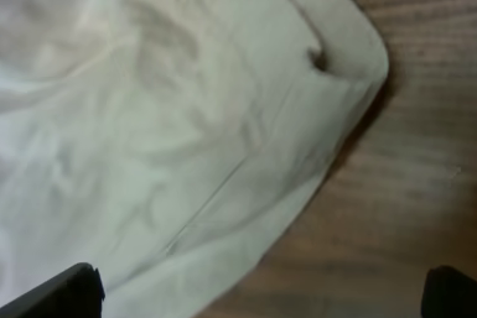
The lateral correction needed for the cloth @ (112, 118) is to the left.
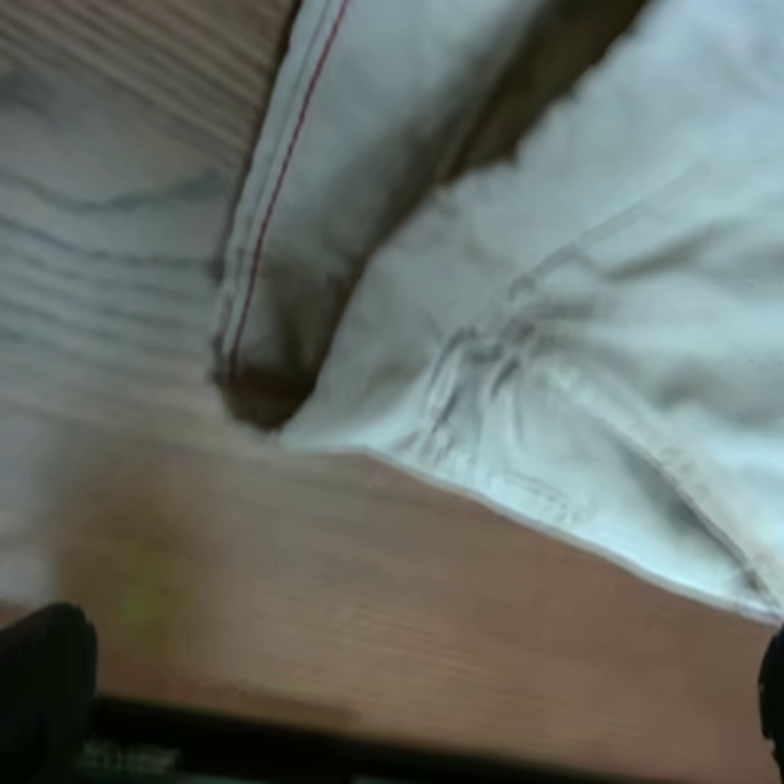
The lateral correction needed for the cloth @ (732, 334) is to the right.
